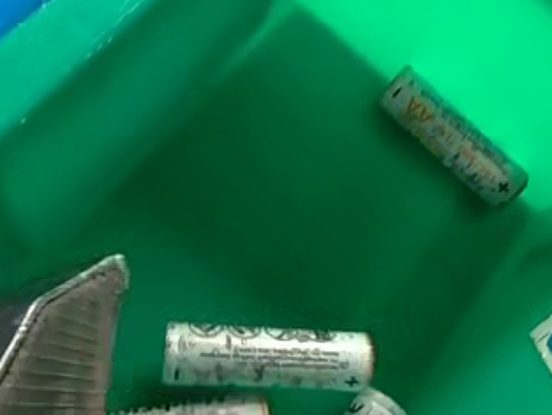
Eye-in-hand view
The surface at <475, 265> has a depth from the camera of 22.1 cm.
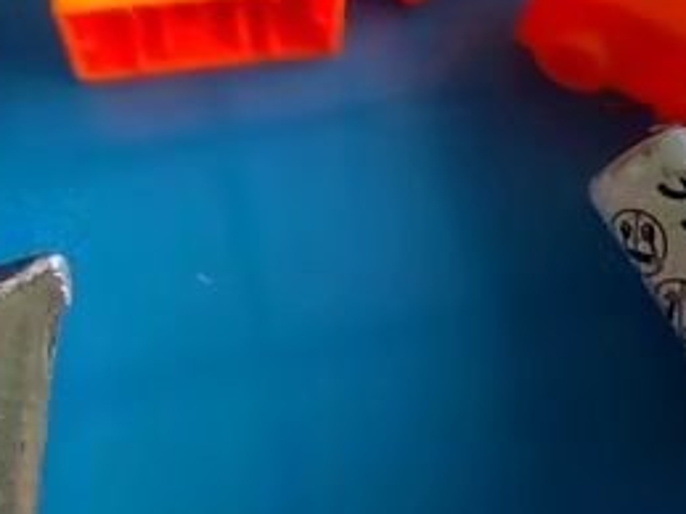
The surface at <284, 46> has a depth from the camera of 11.5 cm.
